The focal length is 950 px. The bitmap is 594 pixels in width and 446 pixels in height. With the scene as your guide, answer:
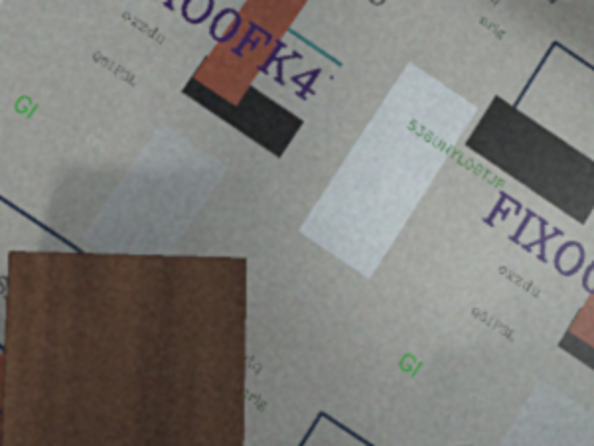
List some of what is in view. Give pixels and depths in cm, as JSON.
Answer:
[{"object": "tray", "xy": [184, 50], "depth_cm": 15.0}, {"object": "block", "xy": [123, 375], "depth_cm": 11.3}]

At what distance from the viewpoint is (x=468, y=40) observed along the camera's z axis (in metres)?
0.159

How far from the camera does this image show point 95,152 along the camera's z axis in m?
0.146

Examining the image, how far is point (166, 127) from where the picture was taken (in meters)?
0.148

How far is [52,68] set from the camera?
146 mm

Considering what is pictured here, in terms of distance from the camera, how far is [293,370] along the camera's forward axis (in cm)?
14.6
